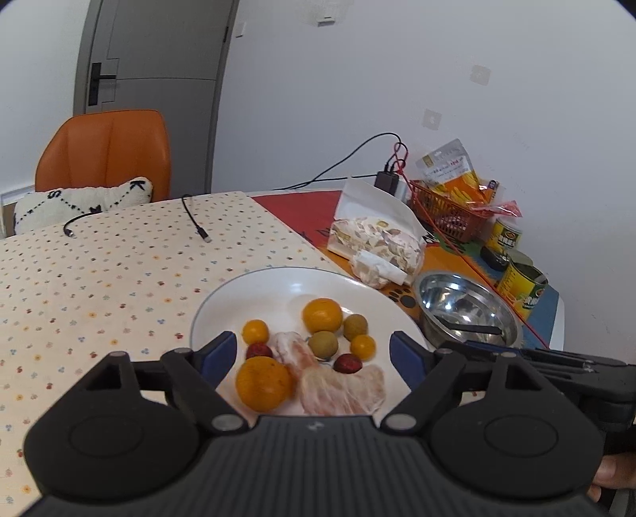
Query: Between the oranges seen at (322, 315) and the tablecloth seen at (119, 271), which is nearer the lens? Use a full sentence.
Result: In the depth comparison of the tablecloth seen at (119, 271) and the oranges seen at (322, 315), the closer one is the oranges.
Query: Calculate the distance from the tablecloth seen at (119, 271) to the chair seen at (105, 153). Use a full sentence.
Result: The actual distance between the tablecloth seen at (119, 271) and the chair seen at (105, 153) is close to 25.7 inches.
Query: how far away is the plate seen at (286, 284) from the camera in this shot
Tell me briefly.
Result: The depth of the plate seen at (286, 284) is 12.3 inches.
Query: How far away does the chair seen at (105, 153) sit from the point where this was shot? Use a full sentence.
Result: The camera is separated from the chair seen at (105, 153) by 27.2 inches.
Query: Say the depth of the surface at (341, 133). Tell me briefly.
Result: The surface at (341, 133) is at a depth of 37.9 inches.
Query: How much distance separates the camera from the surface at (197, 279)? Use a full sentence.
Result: The distance from the camera to the surface at (197, 279) is 13.1 inches.
